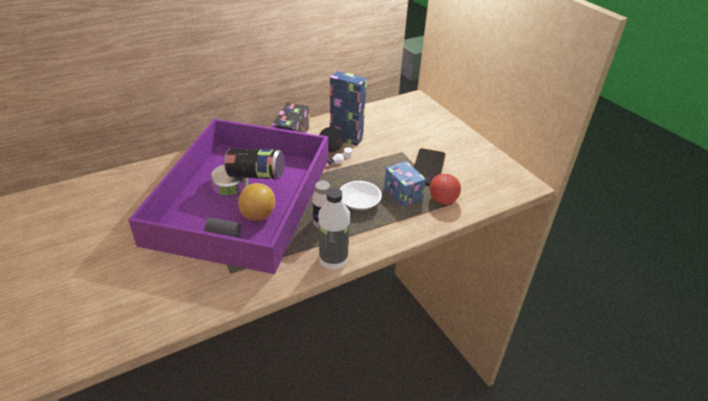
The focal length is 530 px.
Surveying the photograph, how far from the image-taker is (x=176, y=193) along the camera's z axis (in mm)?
1210

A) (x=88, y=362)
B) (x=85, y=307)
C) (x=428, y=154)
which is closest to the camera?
(x=88, y=362)

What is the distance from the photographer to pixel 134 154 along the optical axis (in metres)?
1.459

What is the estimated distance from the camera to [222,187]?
1210 mm

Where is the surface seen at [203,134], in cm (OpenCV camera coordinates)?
(-36.6, -15.9, 129.2)

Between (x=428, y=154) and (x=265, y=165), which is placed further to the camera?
(x=428, y=154)

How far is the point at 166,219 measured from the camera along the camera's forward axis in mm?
1160

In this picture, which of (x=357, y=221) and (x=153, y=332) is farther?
(x=357, y=221)

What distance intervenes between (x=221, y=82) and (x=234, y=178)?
14.84 inches

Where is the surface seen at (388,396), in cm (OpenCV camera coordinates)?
(11.7, 65.8, 178.8)

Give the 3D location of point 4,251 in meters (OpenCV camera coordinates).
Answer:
(-0.706, 0.102, 1.074)

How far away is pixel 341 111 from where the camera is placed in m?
1.369

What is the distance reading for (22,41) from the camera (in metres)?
1.170

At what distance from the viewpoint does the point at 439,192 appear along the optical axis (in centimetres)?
119.6

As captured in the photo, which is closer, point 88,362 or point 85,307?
point 88,362

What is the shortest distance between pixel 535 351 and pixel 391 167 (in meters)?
1.112

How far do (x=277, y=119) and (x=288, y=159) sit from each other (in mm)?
110

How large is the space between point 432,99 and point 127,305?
3.431ft

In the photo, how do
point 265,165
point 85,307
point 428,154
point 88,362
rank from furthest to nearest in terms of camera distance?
point 428,154 > point 265,165 > point 85,307 > point 88,362

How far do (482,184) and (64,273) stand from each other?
0.935 meters

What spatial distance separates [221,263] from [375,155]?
1.674 feet

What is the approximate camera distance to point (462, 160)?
4.520 feet

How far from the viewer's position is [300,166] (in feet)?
4.356
